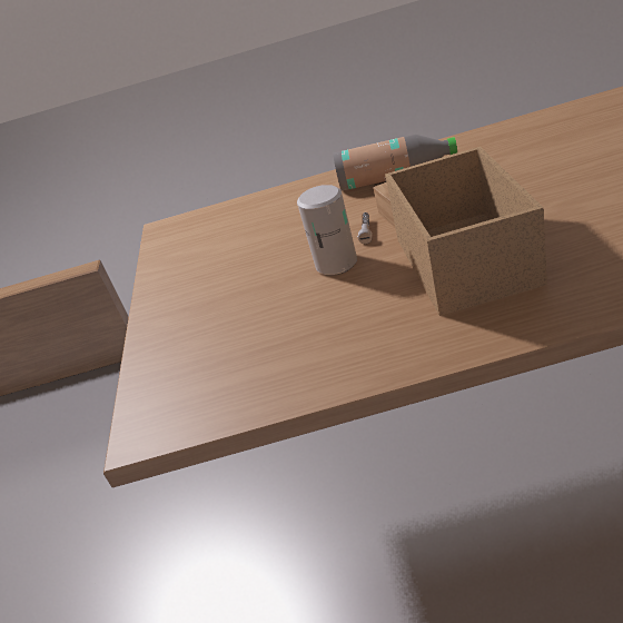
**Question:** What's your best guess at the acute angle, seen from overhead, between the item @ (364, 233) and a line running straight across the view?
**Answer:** 85 deg

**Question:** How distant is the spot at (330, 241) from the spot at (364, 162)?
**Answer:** 10.7 in

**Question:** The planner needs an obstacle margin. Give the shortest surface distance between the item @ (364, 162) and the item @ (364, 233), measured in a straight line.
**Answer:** 4.3 in

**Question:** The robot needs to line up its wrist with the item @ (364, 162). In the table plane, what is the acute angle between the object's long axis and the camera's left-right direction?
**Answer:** 0 deg

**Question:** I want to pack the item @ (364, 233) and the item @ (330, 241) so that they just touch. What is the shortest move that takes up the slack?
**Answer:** 1.0 in

